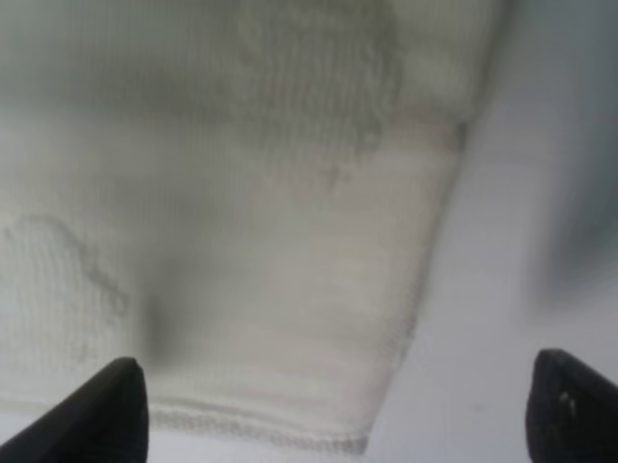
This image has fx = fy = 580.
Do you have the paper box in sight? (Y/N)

N.

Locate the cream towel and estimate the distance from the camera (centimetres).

(242, 240), 11.8 centimeters

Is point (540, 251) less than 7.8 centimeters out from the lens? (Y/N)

N.

